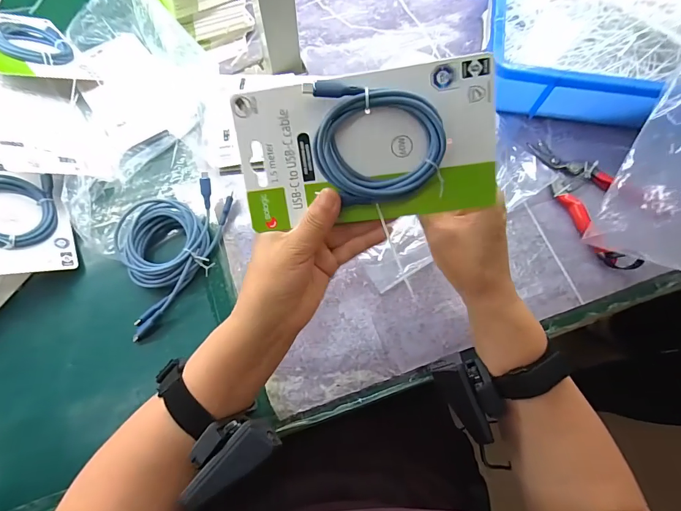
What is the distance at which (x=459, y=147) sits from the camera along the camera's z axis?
9.89 inches

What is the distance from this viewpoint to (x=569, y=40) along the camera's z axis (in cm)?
44.6

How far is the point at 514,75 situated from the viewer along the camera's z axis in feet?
1.295

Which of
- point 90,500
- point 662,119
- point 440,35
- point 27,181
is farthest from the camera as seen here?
point 440,35

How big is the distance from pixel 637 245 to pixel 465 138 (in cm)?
25.4

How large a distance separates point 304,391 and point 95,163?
13.82 inches

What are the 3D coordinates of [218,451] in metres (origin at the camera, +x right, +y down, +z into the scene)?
(-0.084, 0.136, 0.252)

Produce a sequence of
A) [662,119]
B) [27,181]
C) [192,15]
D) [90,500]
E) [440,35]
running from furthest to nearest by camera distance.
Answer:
[440,35] → [192,15] → [27,181] → [662,119] → [90,500]

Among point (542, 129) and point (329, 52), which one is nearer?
point (542, 129)

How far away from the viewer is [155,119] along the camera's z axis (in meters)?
0.463

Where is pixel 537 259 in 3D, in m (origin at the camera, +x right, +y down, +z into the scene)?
(0.213, 0.004, 0.393)

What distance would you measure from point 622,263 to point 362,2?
19.18 inches

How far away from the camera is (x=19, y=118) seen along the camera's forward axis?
38.9cm

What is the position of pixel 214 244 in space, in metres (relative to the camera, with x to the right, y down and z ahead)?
(-0.139, -0.012, 0.400)

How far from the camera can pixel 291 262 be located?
0.844 ft

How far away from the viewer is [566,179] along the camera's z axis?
1.365 feet

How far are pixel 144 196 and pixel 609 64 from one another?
1.821 feet

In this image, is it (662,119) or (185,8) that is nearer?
(662,119)

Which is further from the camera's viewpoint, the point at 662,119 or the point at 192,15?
the point at 192,15

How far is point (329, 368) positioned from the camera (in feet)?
1.178

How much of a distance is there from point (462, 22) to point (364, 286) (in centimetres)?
40.7

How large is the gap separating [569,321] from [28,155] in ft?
1.901

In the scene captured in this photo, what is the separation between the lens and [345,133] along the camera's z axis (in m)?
0.255
